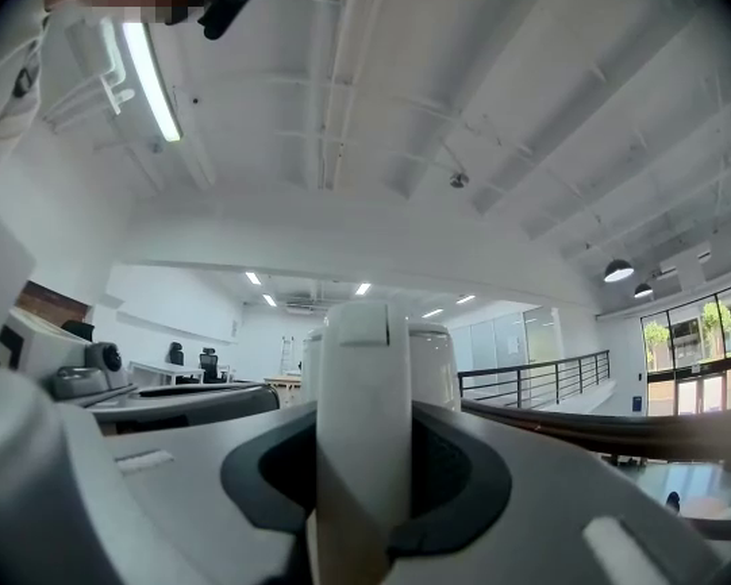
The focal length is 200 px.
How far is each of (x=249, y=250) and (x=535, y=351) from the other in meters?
6.026

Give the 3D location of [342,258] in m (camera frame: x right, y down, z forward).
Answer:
(-0.277, -0.408, 2.406)

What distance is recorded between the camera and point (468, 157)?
2.154m

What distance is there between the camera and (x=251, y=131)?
5.660 ft

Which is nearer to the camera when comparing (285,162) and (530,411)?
(530,411)

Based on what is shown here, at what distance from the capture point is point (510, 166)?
7.103 ft

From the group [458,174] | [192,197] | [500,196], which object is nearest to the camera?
[458,174]

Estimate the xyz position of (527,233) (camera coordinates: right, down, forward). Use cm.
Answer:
(322.7, -122.0, 330.5)

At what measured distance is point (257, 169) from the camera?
2.236 metres

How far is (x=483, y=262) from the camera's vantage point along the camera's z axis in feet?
9.452

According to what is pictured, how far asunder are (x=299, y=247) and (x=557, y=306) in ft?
16.339

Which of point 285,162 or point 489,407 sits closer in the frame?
point 489,407

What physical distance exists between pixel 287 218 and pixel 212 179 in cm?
125.4

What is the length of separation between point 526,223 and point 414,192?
2.437 meters

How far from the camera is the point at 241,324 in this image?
5423mm

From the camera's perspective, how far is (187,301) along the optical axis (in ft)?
11.599

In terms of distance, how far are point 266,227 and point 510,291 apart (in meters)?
3.692

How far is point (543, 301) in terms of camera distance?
3148 millimetres

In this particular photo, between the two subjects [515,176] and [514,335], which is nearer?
[515,176]

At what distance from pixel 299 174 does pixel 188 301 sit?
362.6 cm

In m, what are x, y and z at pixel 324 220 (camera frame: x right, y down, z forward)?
(-0.515, -0.912, 2.473)

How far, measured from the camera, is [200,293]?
4.024 meters

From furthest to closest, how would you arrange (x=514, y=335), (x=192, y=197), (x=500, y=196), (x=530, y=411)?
(x=514, y=335), (x=500, y=196), (x=192, y=197), (x=530, y=411)
